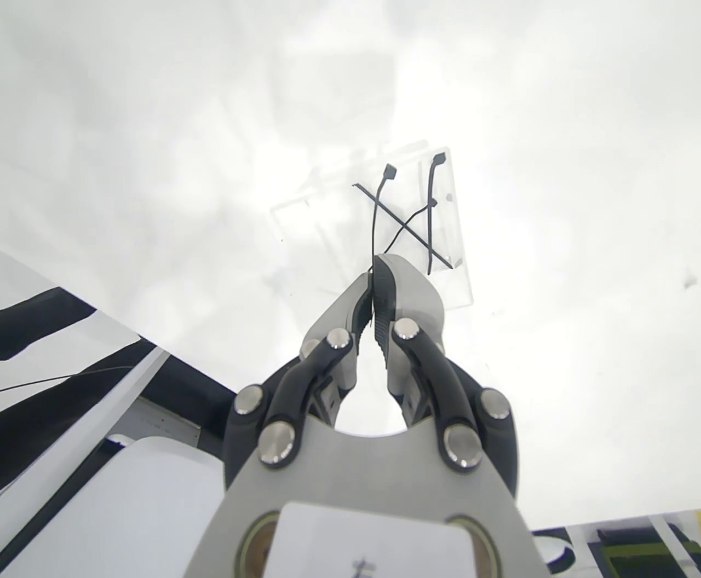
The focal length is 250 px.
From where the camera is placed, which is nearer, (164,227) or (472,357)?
(164,227)

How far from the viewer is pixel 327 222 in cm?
17.1

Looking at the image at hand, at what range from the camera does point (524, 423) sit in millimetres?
273

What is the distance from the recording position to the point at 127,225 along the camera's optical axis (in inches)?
7.04

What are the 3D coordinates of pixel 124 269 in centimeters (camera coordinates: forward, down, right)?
(19.8, -0.1, -20.0)

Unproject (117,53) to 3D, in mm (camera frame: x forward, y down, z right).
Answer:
(129, -116, -136)

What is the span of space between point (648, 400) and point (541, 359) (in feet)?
0.42

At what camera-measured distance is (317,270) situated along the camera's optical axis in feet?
0.63

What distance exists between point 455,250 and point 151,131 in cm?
20.8

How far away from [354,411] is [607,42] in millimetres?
348

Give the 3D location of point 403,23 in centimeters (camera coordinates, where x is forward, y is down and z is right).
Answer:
(11.9, -12.0, 1.6)

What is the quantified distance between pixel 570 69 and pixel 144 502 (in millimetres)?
488

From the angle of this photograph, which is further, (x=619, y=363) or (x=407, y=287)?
(x=619, y=363)

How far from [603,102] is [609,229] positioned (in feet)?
0.26

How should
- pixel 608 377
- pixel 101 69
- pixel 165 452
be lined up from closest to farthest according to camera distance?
pixel 101 69 < pixel 608 377 < pixel 165 452

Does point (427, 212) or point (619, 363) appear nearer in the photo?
point (427, 212)

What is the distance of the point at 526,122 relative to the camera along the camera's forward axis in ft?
0.44

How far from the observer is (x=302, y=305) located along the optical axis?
20.9 centimetres

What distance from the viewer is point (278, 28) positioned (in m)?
0.12

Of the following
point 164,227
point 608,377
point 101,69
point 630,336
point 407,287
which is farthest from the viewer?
point 608,377

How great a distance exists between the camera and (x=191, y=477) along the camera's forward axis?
0.28m

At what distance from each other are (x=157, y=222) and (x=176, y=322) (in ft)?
0.33

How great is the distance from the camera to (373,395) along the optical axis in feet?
0.87
